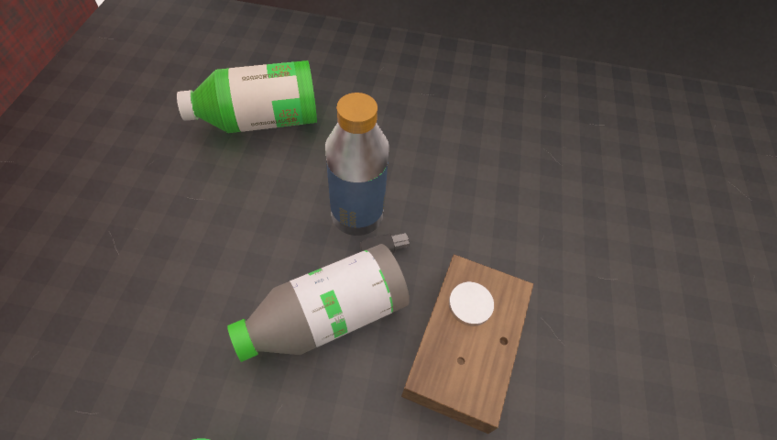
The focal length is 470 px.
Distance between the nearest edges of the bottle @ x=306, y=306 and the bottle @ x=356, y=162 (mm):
33
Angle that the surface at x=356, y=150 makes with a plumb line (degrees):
25
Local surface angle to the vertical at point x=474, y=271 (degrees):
90
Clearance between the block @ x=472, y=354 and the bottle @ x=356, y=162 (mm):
80
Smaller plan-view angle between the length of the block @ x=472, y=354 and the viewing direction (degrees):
17
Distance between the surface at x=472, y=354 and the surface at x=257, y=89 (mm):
324
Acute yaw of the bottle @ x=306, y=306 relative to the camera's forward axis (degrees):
58
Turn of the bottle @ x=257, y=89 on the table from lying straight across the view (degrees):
12
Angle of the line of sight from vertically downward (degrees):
32
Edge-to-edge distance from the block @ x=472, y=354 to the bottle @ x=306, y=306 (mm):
21
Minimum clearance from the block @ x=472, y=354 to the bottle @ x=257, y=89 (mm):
210
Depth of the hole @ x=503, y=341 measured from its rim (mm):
7
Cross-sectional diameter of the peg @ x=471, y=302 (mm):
37
